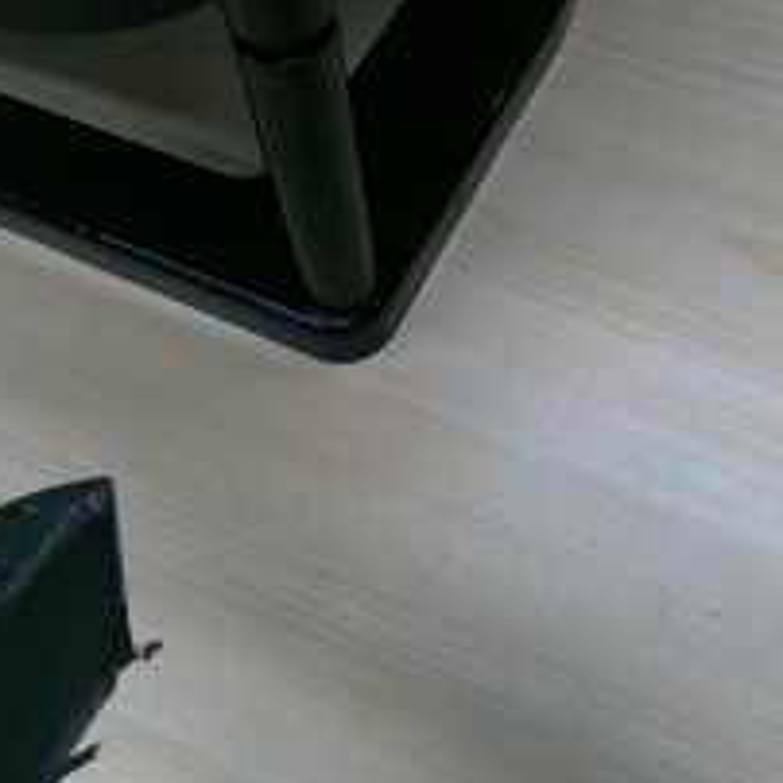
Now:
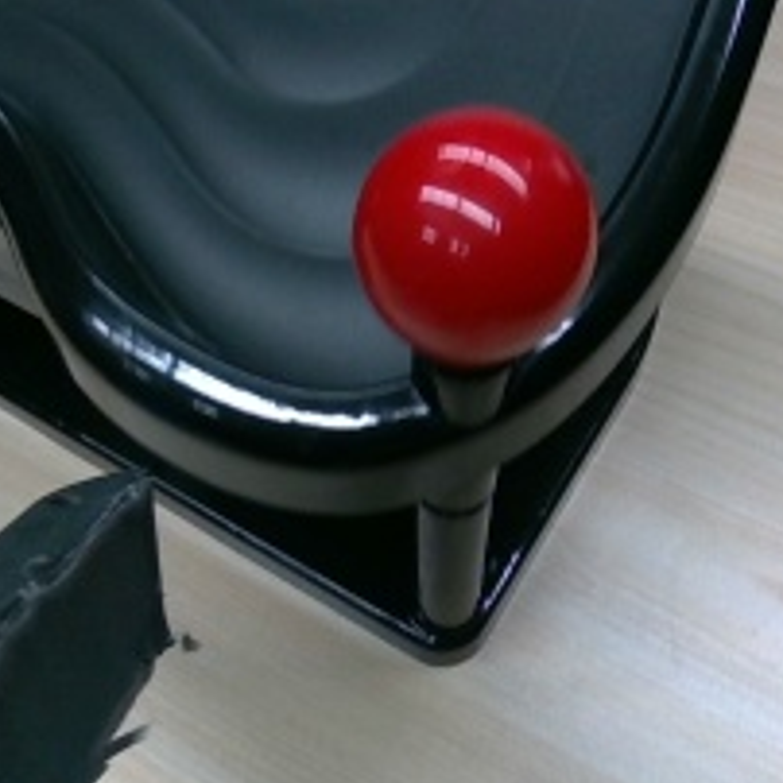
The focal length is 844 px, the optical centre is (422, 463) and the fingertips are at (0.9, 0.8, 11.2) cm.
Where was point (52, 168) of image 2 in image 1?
out of view
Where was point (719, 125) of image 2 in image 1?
out of view
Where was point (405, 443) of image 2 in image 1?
out of view
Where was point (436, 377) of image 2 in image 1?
out of view
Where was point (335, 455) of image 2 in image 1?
out of view
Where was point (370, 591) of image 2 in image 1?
[247, 280]
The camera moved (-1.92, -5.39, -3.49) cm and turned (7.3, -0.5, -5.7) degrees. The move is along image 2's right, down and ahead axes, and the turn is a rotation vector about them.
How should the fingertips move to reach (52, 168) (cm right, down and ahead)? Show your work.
In image 1: out of view, so can't triangulate
Depth ≈ 14.8 cm
Right of the camera = (x - centre x) × depth / focal length = (52 - 422) × 14.8 / 844 = -6.5 cm
Down from the camera = (y - centre y) × depth / focal length = (168 - 463) × 14.8 / 844 = -5.2 cm
Offset = (right, down, depth) - fingertips = (-6.5, -5.2, 14.8) - (0.9, 0.8, 11.2) = (-7.4, -6.0, 3.6) cm
Between the fingers? no
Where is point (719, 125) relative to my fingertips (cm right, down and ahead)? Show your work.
In image 1: out of view, so can't triangulate
Depth ≈ 14.5 cm
Right of the camera = (x - centre x) × depth / focal length = (719 - 422) × 14.5 / 844 = 5.1 cm
Down from the camera = (y - centre y) × depth / focal length = (125 - 463) × 14.5 / 844 = -5.8 cm
Offset = (right, down, depth) - fingertips = (5.1, -5.8, 14.5) - (0.9, 0.8, 11.2) = (4.2, -6.6, 3.3) cm
Between the fingers? no
